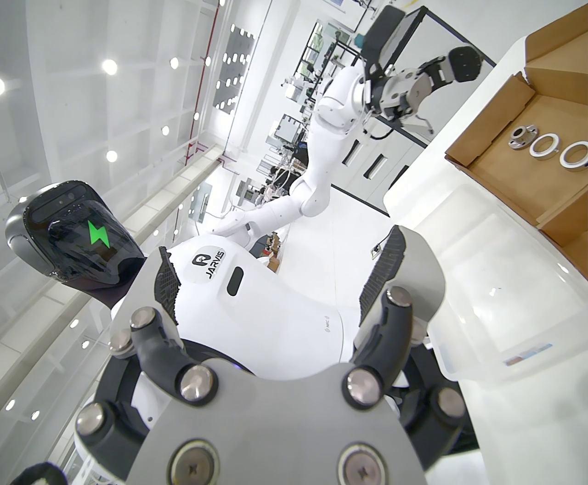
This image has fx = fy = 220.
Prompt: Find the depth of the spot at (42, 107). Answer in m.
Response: 2.69 m.

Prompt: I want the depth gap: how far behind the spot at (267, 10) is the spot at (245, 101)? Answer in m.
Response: 1.16 m.

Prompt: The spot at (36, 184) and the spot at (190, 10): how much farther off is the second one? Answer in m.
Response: 1.10 m.

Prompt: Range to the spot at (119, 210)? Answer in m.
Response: 4.54 m.

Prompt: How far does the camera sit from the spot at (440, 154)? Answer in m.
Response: 0.65 m.

